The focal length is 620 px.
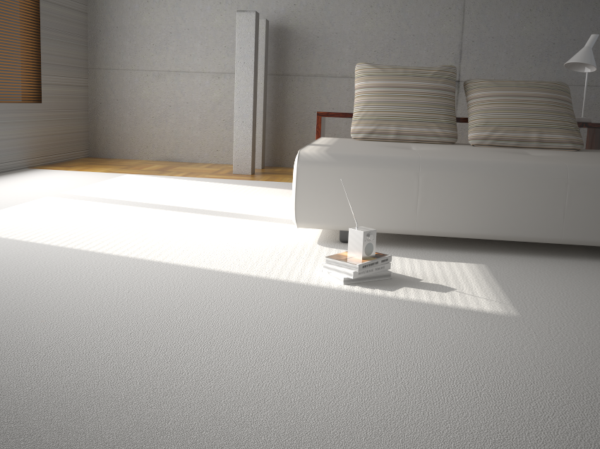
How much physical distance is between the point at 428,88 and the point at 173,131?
3855 mm

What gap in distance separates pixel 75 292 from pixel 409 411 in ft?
4.86

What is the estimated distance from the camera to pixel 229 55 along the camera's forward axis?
24.0ft

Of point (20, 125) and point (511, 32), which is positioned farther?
point (511, 32)

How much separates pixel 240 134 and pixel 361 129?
2.20 meters

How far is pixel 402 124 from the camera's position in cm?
455

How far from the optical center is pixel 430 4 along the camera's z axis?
22.7ft

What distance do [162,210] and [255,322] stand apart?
2.30 m

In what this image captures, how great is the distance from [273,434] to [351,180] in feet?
6.75

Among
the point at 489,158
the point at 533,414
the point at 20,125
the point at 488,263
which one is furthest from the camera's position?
the point at 20,125

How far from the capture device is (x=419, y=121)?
14.9 feet

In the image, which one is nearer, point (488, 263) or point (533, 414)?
point (533, 414)

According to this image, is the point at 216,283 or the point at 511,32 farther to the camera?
the point at 511,32

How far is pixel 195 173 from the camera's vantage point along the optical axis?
657 centimetres

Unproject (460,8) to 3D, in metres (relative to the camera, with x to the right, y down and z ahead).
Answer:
(1.81, -2.44, 6.89)

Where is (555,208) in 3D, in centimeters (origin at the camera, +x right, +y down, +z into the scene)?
(136, -9, 330)

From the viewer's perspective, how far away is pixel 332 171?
3413mm

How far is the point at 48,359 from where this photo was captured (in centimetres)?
189

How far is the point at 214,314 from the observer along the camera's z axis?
233 cm

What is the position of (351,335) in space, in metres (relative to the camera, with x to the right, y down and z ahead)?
(0.18, 0.38, 2.17)

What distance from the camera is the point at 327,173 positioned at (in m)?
3.42

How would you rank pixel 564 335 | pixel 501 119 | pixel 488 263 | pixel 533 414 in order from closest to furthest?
1. pixel 533 414
2. pixel 564 335
3. pixel 488 263
4. pixel 501 119

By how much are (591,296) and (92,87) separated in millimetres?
6487
